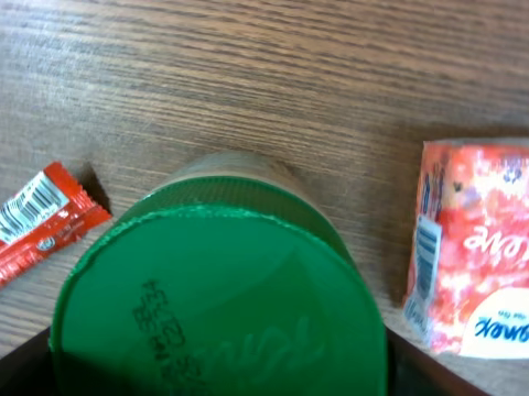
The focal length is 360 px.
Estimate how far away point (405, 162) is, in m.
0.136
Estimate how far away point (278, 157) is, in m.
0.141
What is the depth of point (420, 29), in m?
0.125
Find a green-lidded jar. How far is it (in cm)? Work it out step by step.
Position in the image: (216, 306)
Edge pixels: (72, 273), (357, 273)
Size in pixels = 357 − 72 = 285 px
True size ≈ 5.1 cm
Distance from the camera = focal length × true size / size in pixels = 360 × 5.1 / 285 = 6.4 cm
